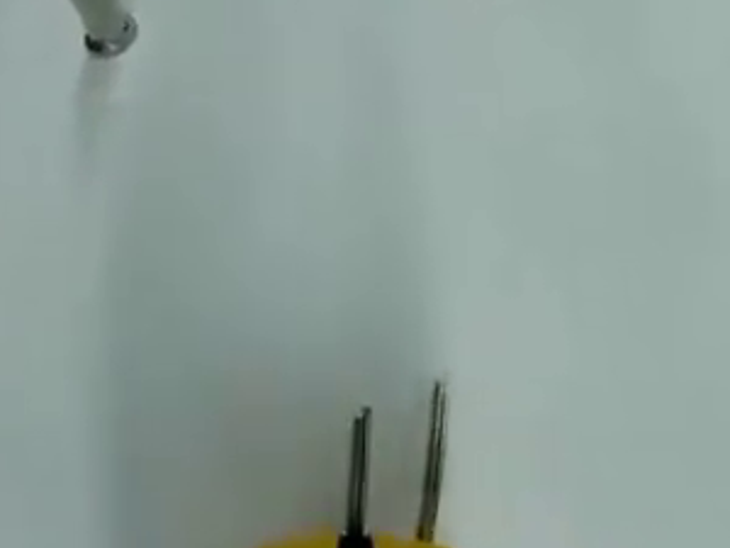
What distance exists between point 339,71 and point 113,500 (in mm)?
141

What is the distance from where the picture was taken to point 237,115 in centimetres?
14.6

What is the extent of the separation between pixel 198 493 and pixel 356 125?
11.2 centimetres

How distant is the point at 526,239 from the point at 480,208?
0.055 ft

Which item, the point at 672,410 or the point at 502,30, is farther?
the point at 502,30

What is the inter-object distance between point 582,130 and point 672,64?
0.238ft

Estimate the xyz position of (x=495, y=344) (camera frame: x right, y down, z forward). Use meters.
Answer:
(0.036, 0.019, 0.140)

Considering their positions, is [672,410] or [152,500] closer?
[152,500]

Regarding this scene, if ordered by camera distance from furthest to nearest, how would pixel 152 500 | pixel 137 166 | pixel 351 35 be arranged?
pixel 351 35
pixel 137 166
pixel 152 500

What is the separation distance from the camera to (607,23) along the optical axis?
0.179 metres

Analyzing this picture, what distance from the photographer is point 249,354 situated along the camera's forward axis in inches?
5.12

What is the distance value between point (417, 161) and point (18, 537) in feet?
0.524

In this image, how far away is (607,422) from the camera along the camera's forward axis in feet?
0.456

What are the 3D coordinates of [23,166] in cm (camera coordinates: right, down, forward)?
(-10.5, -3.5, 13.3)

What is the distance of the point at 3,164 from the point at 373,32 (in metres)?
0.127

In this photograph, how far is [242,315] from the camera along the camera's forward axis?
0.132m

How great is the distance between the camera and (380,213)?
14.4 centimetres

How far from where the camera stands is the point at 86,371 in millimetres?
123

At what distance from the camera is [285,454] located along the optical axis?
0.411 ft

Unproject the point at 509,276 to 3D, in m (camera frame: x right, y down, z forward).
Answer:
(0.042, 0.000, 0.145)

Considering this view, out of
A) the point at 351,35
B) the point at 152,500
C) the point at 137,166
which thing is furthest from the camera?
the point at 351,35

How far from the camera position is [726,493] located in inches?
5.49
